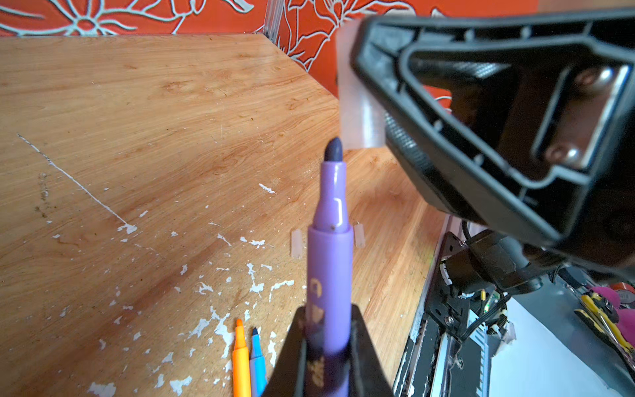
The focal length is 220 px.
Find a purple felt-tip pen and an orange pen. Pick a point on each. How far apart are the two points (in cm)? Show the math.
Purple felt-tip pen: at (329, 252), depth ≈ 6.7 cm
Orange pen: at (241, 354), depth ≈ 22.2 cm
Offset in the image plane ≈ 15.9 cm
Depth offset = 22.2 − 6.7 = 15.5 cm
Total distance = √(offset in the image plane² + depth offset²) = √(15.9² + 15.5²) = 22.2 cm
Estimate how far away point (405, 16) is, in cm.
6.4
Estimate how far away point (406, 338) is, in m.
0.313
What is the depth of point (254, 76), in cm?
53.4
